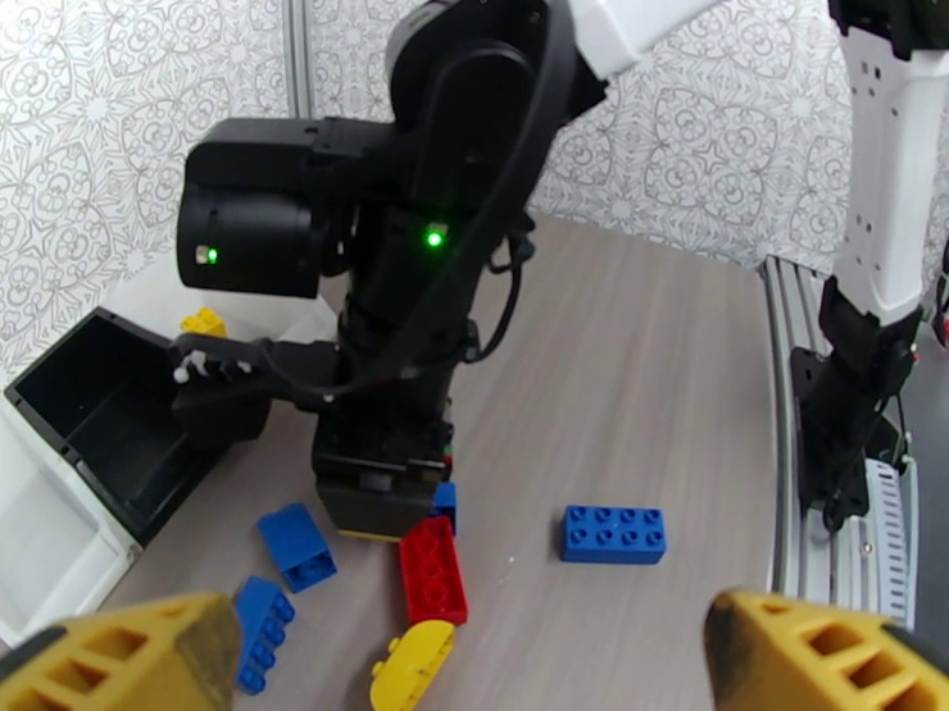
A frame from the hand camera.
Taking x to grow rightward, would the offset dx = x_centre - x_object for the black tray at pixel [116, 423] be negative or positive? Positive
If this photo were printed as a transparency, would the black tray at pixel [116, 423] appear on the left or right when viewed face-up? Left
